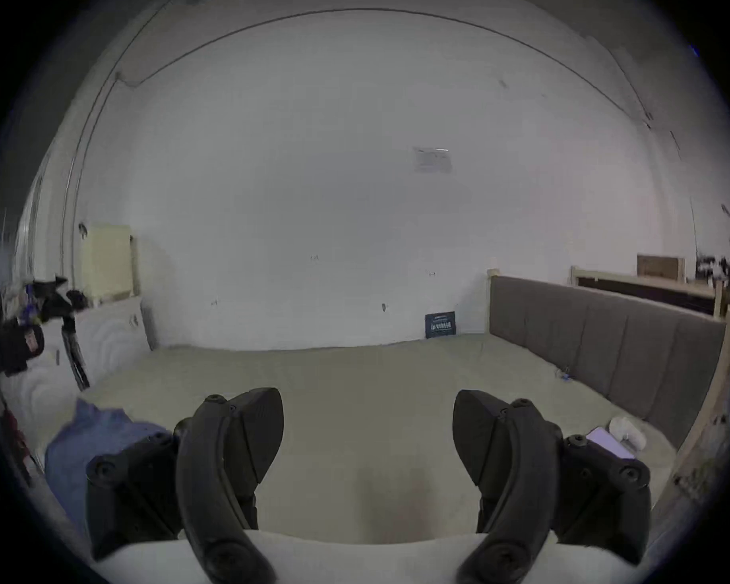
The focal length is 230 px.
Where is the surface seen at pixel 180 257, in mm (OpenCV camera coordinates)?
(-1155, -212, 1094)

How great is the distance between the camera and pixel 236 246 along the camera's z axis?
1.102 metres

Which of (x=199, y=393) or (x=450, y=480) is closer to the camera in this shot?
(x=450, y=480)

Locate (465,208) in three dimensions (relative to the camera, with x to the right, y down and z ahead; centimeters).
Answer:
(55.6, -46.2, 111.8)

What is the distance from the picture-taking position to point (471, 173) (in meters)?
1.089

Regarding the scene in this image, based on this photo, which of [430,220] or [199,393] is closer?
[199,393]

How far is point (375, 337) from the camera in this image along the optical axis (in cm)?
118.6

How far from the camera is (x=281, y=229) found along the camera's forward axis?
43.38 inches

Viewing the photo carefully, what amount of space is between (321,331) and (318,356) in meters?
0.163

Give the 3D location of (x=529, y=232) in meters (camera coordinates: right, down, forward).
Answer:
(1.029, -0.375, 1.138)

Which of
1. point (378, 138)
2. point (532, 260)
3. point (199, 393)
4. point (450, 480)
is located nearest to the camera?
point (450, 480)

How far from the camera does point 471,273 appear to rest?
1165mm

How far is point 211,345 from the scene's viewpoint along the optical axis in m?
1.161

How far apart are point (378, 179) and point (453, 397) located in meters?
1.052

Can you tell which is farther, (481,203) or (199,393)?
(481,203)

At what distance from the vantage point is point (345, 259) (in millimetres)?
1135

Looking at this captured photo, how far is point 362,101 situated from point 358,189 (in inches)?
23.06

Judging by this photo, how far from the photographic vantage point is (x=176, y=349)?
1076mm

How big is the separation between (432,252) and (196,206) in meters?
1.420

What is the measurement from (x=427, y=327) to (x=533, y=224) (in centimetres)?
95.7

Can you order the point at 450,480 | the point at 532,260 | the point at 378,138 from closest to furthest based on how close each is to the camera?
the point at 450,480, the point at 378,138, the point at 532,260

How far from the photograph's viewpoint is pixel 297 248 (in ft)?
3.665

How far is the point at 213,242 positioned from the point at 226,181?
36.1 centimetres
